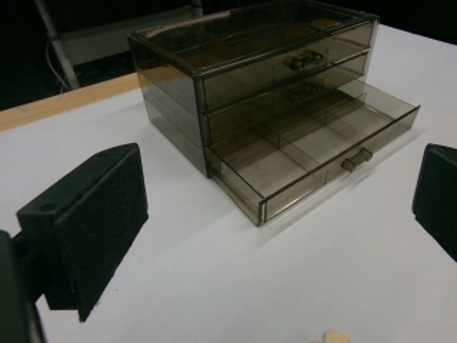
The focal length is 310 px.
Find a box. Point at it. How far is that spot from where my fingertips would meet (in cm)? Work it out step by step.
Where the fingertips would meet: pixel (272, 158), depth ≈ 10.8 cm
Box: pixel (256, 65), depth ≈ 26.0 cm
Ahead = object depth − fingertip depth = 26.0 − 10.8 = 15.2 cm
Right of the fingertips ≈ -0.7 cm
Down from the fingertips ≈ -8.5 cm
Distance = √(ahead² + right² + down²) = √(15.2² + (-0.7)² + (-8.5)²) = 17.4 cm
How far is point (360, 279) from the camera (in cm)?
22.3
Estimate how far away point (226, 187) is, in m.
0.28
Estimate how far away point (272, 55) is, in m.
0.27
